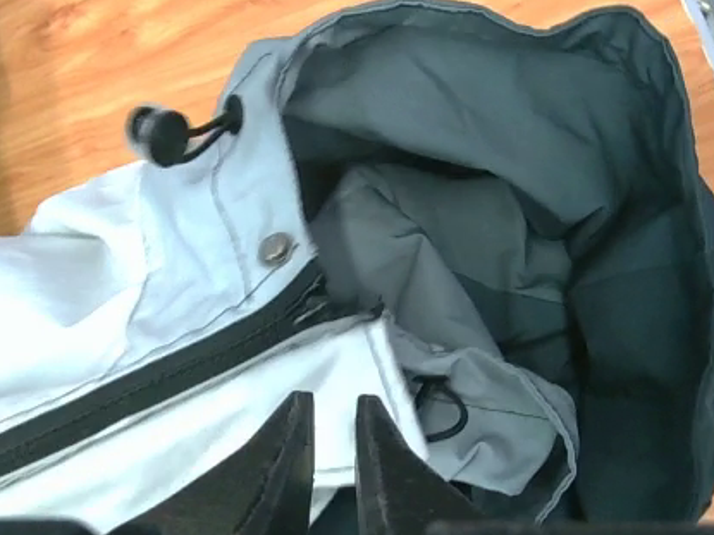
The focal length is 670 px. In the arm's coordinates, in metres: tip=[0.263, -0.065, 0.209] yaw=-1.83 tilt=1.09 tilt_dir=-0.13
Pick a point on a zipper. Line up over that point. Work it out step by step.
Zipper: at (74, 417)
Where the gripper would land: (448, 440)
Gap right in the picture ≈ -0.108 m
Gap up in the picture ≈ 0.004 m
Picture right, in the arm's axes = (cos(yaw), sin(yaw)) = (cos(-1.83), sin(-1.83)) = (-0.256, -0.967)
Picture up, in the arm's axes = (-sin(yaw), cos(yaw)) = (0.967, -0.256)
Move = gap right × picture right + gap up × picture up = -0.108 × (-0.256, -0.967) + 0.004 × (0.967, -0.256) = (0.032, 0.103) m
New position = tip + move = (0.263, -0.065) + (0.032, 0.103) = (0.295, 0.038) m
Length of the move = √(0.032² + 0.103²) = 0.108 m
Lined up to begin with (within 0.02 m)? 0.108 ≥ 0.02, so no
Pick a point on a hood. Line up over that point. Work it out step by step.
Hood: at (575, 260)
Where the gripper would land: (448, 440)
Gap right in the picture ≈ 0.063 m
Gap up in the picture ≈ 0.072 m
Picture right, in the arm's axes = (cos(yaw), sin(yaw)) = (cos(-1.83), sin(-1.83)) = (-0.256, -0.967)
Picture up, in the arm's axes = (-sin(yaw), cos(yaw)) = (0.967, -0.256)
Move = gap right × picture right + gap up × picture up = 0.063 × (-0.256, -0.967) + 0.072 × (0.967, -0.256) = (0.053, -0.079) m
New position = tip + move = (0.263, -0.065) + (0.053, -0.079) = (0.316, -0.144) m
Length of the move = √(0.053² + (-0.079)²) = 0.095 m
Lined up to begin with (within 0.02 m)? 0.095 ≥ 0.02, so no
